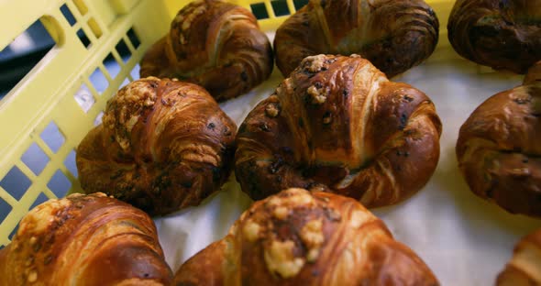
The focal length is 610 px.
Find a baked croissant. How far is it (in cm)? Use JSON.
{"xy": [339, 134], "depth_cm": 36.4}
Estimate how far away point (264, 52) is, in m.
0.49
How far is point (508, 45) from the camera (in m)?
0.41
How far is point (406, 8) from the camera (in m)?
0.43
